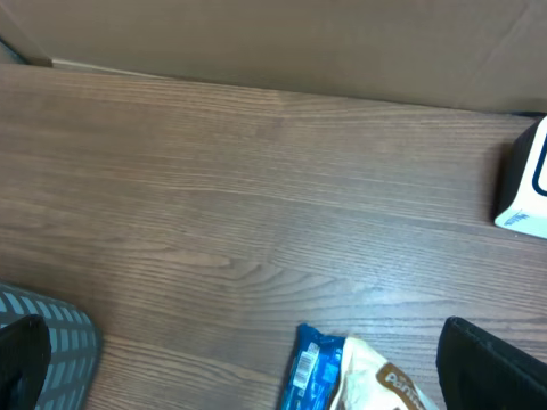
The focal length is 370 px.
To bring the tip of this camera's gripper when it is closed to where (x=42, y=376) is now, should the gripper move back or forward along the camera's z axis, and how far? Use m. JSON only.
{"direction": "back", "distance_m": 0.021}

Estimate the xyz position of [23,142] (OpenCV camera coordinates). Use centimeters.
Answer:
(-39.0, -9.7, 54.1)

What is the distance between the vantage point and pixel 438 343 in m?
0.09

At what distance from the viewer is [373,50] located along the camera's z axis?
0.47 m

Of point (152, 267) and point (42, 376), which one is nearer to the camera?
point (42, 376)

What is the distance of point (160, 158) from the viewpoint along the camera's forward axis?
0.52 meters

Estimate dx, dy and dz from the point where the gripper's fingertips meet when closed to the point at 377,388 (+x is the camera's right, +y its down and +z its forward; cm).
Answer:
(11.5, 15.3, 28.9)

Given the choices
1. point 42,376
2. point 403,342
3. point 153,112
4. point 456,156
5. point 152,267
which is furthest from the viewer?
point 153,112

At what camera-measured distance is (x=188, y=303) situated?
18.04 inches

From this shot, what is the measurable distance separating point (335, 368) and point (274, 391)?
8.0cm

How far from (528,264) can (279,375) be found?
0.32 metres

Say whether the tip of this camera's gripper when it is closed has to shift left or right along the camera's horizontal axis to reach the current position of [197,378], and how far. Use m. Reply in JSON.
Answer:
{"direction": "left", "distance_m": 0.081}

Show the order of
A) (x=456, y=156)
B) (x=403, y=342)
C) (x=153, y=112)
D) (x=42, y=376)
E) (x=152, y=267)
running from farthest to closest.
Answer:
(x=153, y=112) > (x=456, y=156) > (x=152, y=267) > (x=403, y=342) > (x=42, y=376)

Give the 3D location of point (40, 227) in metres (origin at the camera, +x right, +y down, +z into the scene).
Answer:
(-0.332, 0.032, 0.497)

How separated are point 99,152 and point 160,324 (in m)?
0.27

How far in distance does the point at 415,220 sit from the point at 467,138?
0.451 ft

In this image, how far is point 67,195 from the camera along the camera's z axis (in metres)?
0.51

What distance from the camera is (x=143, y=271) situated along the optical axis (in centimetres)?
47.2

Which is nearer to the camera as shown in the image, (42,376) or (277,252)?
(42,376)

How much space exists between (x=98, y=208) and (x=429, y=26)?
46.9cm

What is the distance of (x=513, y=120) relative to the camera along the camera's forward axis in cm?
52.0

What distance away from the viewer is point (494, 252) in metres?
0.47

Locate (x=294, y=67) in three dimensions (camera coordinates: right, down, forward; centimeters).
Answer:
(2.8, -19.1, 52.0)

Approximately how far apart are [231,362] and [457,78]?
0.45 m

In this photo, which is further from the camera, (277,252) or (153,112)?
(153,112)

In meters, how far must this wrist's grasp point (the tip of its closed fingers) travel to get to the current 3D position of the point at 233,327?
0.37

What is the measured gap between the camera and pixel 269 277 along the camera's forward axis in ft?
1.53
